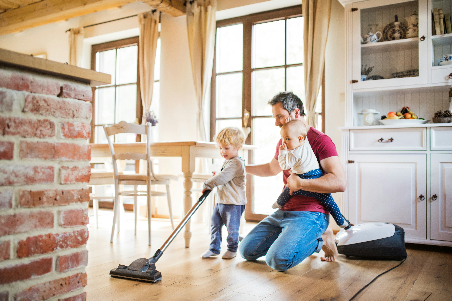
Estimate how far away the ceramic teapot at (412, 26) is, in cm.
285.5
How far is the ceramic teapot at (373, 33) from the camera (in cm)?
298.8
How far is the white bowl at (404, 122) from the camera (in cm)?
272.5
